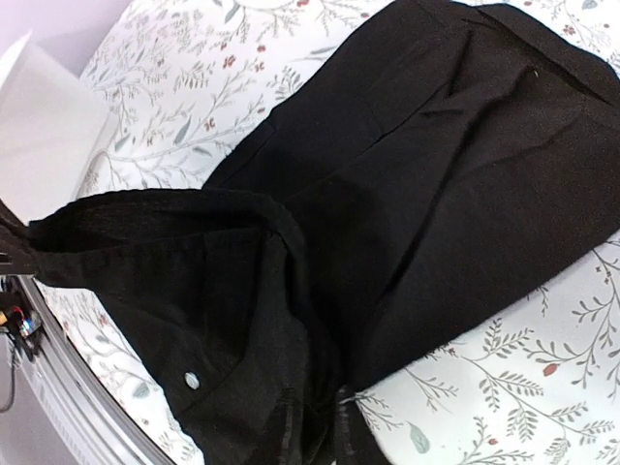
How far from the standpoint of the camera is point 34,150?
26.6 cm

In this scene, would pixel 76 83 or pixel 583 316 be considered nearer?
pixel 583 316

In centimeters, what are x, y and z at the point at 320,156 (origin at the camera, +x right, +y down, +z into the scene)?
(0.6, -5.5, 24.2)

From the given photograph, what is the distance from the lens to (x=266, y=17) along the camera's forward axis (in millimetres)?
314

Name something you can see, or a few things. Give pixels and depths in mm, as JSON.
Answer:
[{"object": "pale button", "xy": [192, 379], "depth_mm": 240}, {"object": "shirt", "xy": [416, 184], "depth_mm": 208}]

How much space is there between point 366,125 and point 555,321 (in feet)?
0.632

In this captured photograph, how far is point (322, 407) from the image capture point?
19.3cm

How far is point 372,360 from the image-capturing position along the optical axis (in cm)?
19.8

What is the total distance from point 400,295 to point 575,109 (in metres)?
0.190

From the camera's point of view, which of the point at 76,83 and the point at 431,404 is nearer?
the point at 431,404

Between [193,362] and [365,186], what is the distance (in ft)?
0.626

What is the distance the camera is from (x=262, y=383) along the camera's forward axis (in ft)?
0.699

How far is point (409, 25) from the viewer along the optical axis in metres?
0.238

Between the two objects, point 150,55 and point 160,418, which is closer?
point 160,418

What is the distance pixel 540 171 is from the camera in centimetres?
18.1

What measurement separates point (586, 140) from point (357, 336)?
0.703 feet

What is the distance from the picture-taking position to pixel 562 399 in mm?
154

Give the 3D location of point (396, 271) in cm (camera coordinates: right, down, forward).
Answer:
(5.3, 2.6, 20.2)
